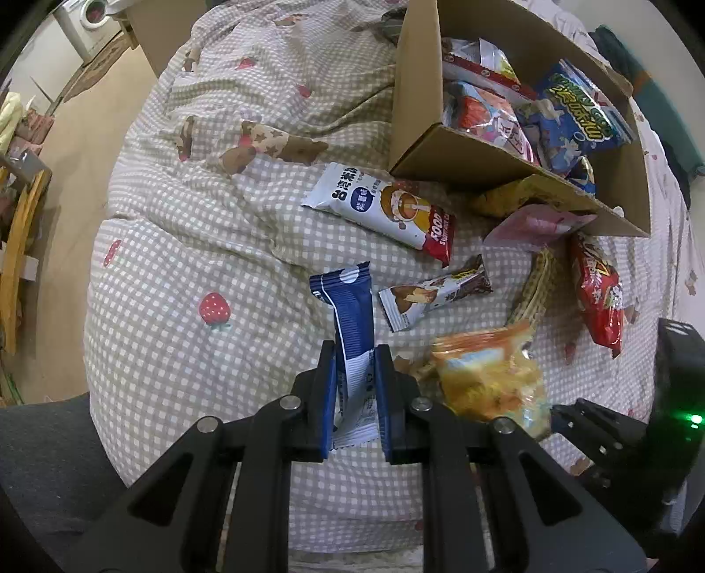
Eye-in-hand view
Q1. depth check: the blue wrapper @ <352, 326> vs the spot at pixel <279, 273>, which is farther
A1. The spot at pixel <279, 273>

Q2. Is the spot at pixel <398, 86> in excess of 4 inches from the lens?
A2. Yep

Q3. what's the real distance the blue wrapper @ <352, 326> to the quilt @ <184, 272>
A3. 5.0 inches

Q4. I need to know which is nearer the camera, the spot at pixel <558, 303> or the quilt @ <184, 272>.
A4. The quilt @ <184, 272>

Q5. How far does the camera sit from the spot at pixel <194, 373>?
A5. 5.0 inches

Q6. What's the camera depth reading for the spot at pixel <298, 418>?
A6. 2.9 inches

